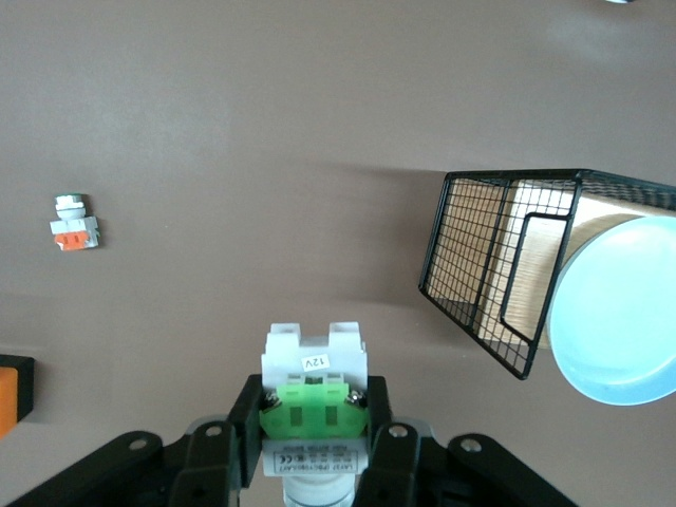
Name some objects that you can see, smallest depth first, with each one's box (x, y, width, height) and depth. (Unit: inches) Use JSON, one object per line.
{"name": "black wire basket", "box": [419, 169, 257, 210], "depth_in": 14.8}
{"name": "light blue bowl", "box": [548, 217, 128, 189], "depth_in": 15.5}
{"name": "white orange connector", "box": [51, 193, 48, 58], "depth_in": 18.0}

